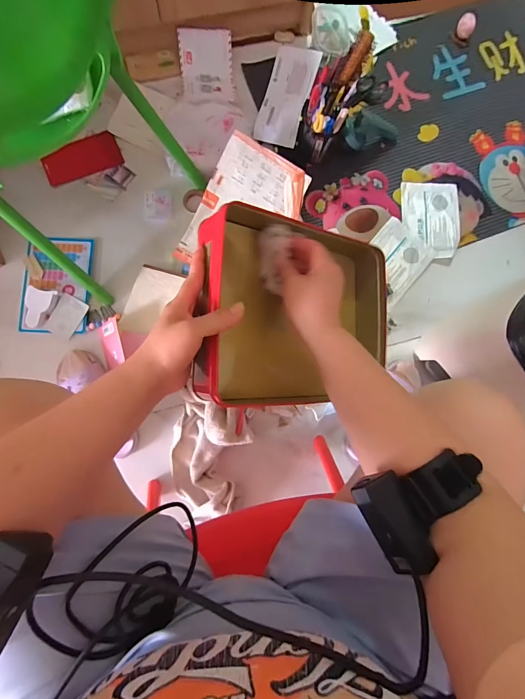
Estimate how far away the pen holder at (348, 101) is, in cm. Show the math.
Edge pixels: (366, 25), (312, 162)
Real size ~ 31.1 cm
Size in the image = sqrt((366 - 312)**2 + (162 - 25)**2) = 147 px
Focal length ~ 340 px
Distance = focal length * real size / size in the image = 340 * 31.1 / 147 = 71.9 cm
